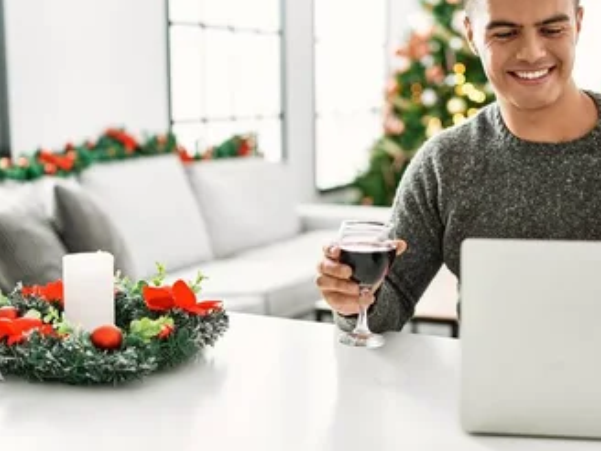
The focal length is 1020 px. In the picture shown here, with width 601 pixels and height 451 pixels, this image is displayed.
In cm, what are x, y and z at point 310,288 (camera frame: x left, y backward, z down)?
(-4, -409, 25)

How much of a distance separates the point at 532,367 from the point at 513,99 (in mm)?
689

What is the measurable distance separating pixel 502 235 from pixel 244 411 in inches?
27.4

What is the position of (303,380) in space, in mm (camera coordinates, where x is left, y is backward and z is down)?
(-4, -1346, 203)

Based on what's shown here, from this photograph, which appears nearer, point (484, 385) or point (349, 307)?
point (484, 385)

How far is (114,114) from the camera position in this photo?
14.7 feet

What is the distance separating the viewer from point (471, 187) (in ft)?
5.77

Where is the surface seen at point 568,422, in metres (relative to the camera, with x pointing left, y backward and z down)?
(-0.29, -1.09, 0.21)

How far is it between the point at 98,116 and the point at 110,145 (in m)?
0.22

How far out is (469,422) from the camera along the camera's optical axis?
111cm

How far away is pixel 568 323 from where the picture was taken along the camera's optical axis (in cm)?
106

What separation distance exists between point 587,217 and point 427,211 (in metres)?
0.28

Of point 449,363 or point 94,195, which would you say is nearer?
point 449,363

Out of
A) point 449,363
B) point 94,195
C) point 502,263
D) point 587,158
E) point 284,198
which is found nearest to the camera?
point 502,263

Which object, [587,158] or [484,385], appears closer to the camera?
[484,385]

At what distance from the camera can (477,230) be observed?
1760mm

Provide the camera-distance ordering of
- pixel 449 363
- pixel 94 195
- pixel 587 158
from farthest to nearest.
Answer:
pixel 94 195, pixel 587 158, pixel 449 363

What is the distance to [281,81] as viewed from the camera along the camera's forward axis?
5931 mm

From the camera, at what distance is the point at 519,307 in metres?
1.07

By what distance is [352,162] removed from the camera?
6.90 m

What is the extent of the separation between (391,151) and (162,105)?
6.00ft

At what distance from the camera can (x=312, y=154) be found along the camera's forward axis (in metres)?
6.27

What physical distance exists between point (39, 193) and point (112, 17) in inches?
43.1
